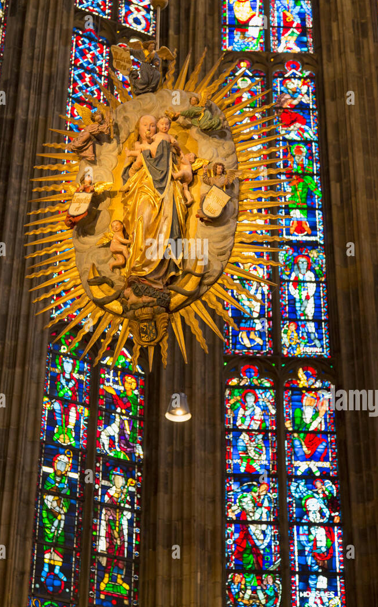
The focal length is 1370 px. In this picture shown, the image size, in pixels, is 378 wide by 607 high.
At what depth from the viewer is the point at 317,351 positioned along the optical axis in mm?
16435

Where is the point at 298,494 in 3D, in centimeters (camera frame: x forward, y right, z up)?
(1555, 124, -216)

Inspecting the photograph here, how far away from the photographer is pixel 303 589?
14996mm

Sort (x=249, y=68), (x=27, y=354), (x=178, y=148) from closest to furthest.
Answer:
(x=178, y=148) < (x=27, y=354) < (x=249, y=68)

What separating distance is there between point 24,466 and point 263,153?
473cm

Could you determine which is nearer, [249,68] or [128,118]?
[128,118]

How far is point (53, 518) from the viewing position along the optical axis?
47.0 feet

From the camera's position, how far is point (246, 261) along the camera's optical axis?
10.8 m

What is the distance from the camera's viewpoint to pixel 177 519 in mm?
14773

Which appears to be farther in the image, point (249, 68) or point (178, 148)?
point (249, 68)

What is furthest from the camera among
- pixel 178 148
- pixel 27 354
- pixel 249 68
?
pixel 249 68

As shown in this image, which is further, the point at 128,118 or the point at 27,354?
the point at 27,354

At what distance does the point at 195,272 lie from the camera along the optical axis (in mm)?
10350

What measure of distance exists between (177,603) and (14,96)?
6.06m

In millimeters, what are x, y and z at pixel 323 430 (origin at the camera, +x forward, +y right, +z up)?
(15944, 1550, -1473)

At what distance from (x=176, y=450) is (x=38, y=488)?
1.67m

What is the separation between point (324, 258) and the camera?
16.9 metres

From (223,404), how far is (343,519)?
187 cm

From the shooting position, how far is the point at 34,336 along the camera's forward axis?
14628 millimetres

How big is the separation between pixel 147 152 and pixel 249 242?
42.9 inches

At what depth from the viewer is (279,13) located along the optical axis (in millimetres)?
18580

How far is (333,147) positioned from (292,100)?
1.05 m

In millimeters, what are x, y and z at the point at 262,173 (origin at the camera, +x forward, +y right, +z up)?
(11058, 593, 1045)
